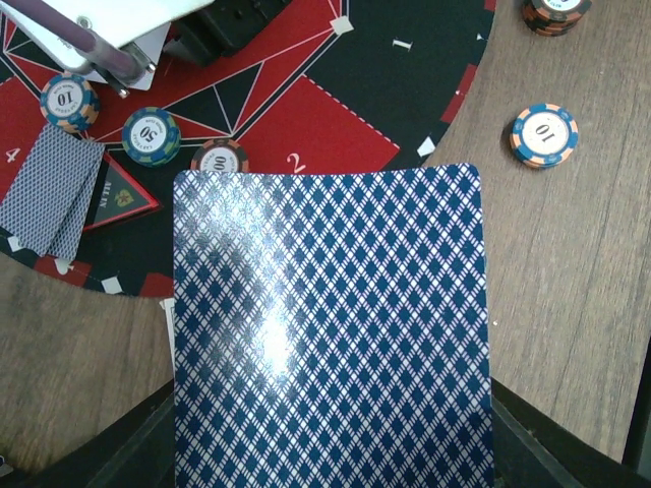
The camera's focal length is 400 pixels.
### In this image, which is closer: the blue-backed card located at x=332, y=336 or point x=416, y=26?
the blue-backed card located at x=332, y=336

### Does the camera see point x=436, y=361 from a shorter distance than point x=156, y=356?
yes

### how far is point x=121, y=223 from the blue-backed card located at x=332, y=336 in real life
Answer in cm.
26.0 centimeters

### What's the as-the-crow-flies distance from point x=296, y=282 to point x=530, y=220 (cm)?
22.9 centimeters

